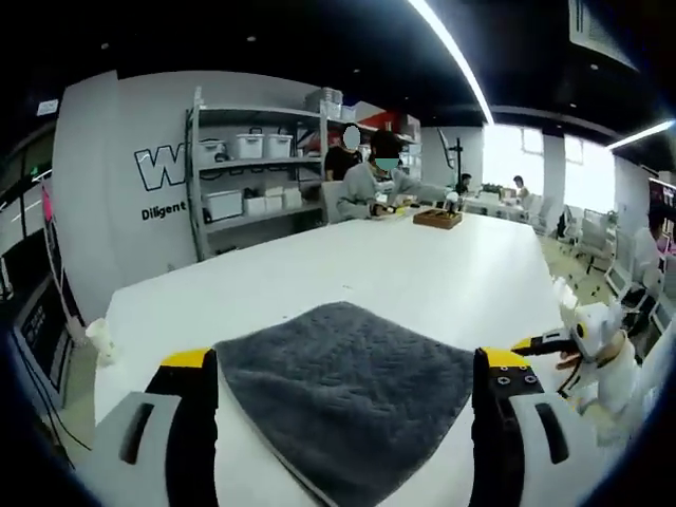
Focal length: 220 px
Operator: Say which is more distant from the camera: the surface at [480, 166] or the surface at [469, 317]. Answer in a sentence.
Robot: Measured from the camera, the farther of the surface at [480, 166] and the surface at [469, 317] is the surface at [480, 166].
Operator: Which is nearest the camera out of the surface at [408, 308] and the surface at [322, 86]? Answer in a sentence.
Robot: Between the surface at [408, 308] and the surface at [322, 86], the lens is nearest to the surface at [408, 308].
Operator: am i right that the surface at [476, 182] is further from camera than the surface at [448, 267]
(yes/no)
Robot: Yes
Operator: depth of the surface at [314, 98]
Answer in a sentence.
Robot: The surface at [314, 98] appears at a camera distance of 8.0 feet.
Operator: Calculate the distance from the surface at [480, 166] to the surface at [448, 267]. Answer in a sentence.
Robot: The segment joining the surface at [480, 166] and the surface at [448, 267] has a length of 19.7 feet.
